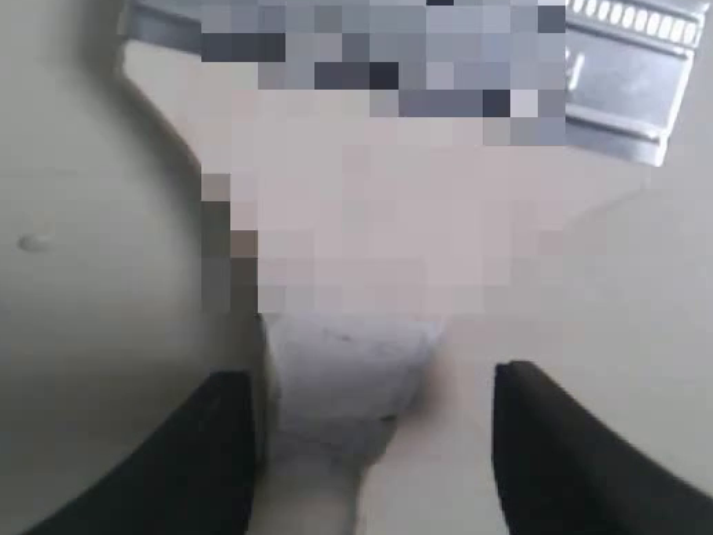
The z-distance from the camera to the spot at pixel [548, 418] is 3.8 inches.
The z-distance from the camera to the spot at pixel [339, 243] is 4.7 inches.
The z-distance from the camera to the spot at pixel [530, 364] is 4.6 inches.
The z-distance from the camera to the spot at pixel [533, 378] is 4.4 inches.
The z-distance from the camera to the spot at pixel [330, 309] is 4.8 inches.
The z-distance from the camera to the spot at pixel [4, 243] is 4.9 inches.
